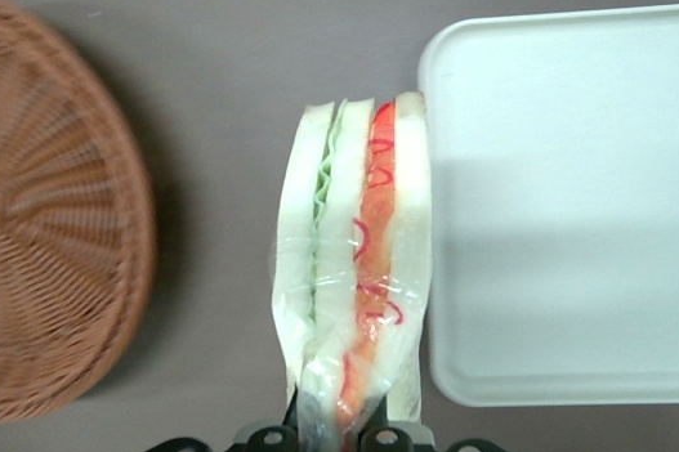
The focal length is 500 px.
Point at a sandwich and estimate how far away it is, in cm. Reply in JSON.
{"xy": [349, 263], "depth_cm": 15.4}
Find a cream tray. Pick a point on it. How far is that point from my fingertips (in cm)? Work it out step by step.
Where the fingertips would meet: pixel (345, 398), depth ~ 16.3 cm
Cream tray: pixel (611, 198), depth ~ 33.6 cm
Ahead = object depth - fingertip depth = 33.6 - 16.3 = 17.3 cm
Right of the fingertips ~ 16.7 cm
Down from the fingertips ~ -7.9 cm
Straight-line distance = sqrt(ahead**2 + right**2 + down**2) = sqrt(17.3**2 + 16.7**2 + (-7.9)**2) = 25.3 cm
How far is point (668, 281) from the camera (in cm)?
34.3
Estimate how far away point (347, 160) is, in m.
0.176
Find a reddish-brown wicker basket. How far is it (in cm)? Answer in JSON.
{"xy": [48, 213], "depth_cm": 35.7}
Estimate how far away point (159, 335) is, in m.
0.383
